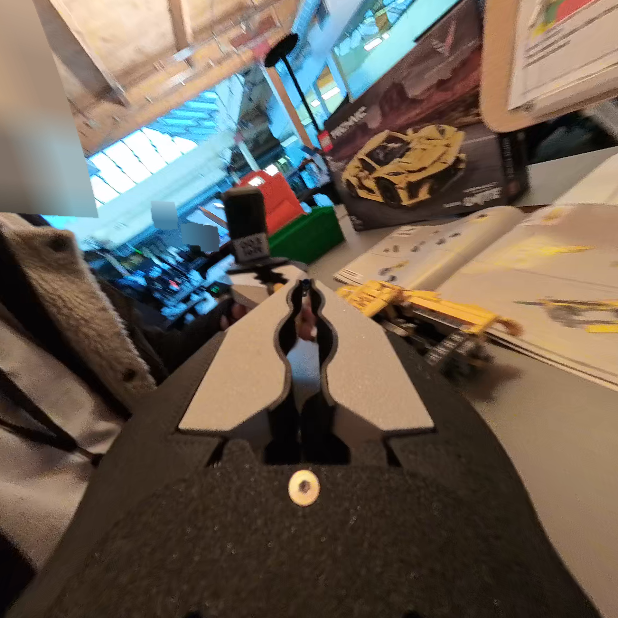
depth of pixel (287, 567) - 4.0 cm
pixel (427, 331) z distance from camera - 26.2 cm
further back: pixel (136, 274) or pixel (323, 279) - pixel (136, 274)
